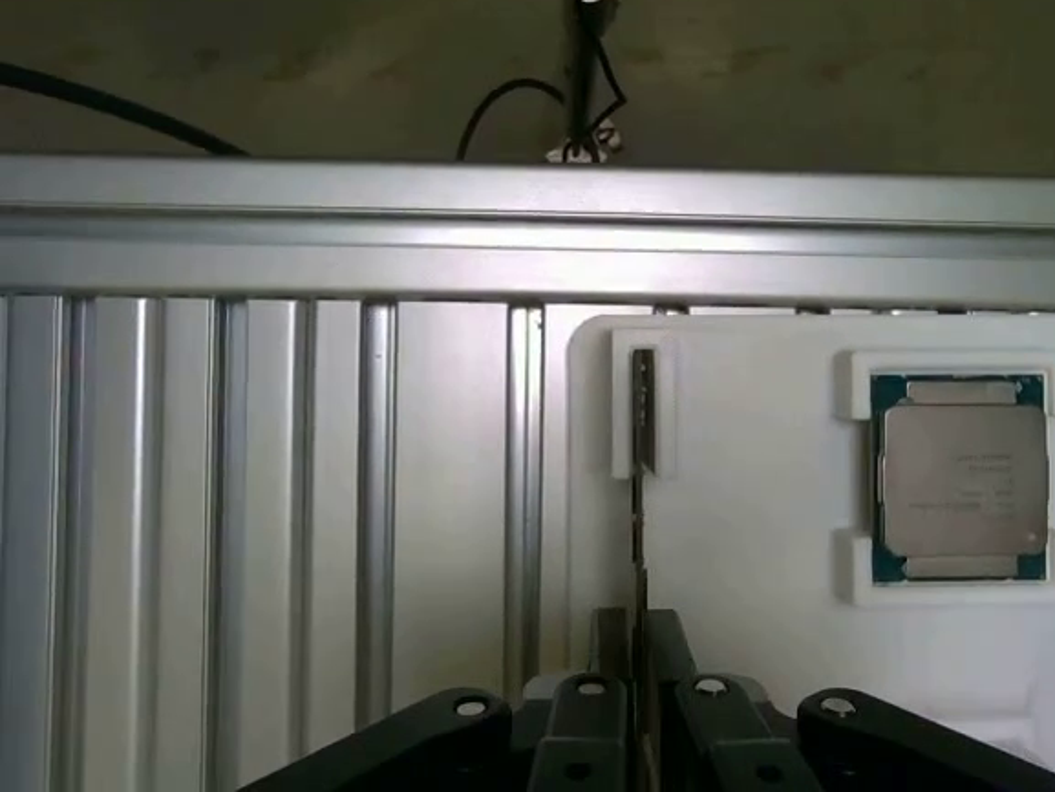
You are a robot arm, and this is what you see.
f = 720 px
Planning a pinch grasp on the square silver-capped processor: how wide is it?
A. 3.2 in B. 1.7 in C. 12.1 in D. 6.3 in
B
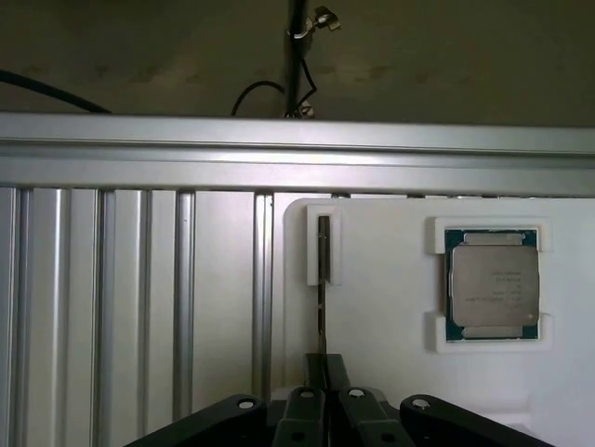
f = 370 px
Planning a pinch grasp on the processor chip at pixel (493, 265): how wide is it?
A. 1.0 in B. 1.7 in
B
